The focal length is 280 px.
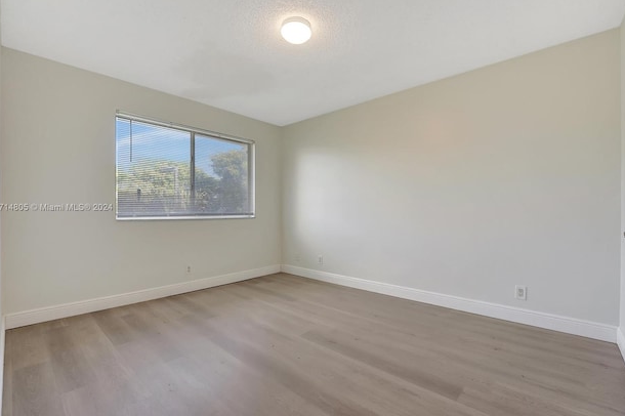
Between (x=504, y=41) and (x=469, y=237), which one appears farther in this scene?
(x=469, y=237)

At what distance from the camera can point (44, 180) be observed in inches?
106

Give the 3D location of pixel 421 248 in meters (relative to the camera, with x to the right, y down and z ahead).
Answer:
(1.29, 0.48, 3.36)

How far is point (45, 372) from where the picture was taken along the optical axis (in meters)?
1.86

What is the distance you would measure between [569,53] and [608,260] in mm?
1808

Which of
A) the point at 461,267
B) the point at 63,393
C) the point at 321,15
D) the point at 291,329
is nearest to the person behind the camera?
the point at 63,393

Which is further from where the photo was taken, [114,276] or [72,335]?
[114,276]

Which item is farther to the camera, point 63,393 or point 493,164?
point 493,164

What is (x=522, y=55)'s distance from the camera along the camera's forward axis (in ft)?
8.91

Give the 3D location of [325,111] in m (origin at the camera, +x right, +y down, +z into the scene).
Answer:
(0.19, -1.46, 4.25)

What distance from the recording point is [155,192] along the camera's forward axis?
3.45 m

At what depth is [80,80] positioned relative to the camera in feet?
9.48

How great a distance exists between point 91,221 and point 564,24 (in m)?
4.66

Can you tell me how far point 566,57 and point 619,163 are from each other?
3.34ft

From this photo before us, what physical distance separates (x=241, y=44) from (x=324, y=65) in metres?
0.84

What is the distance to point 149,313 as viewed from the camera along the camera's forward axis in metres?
2.94

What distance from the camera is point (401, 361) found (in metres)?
2.04

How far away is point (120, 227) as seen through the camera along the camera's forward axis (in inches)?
124

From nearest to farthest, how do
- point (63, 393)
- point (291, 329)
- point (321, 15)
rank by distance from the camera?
1. point (63, 393)
2. point (321, 15)
3. point (291, 329)

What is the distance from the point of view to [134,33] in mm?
2334

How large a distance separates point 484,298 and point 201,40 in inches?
144

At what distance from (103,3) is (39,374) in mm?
2592

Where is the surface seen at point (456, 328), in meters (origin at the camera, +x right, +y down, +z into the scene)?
(1.32, 1.11, 2.61)
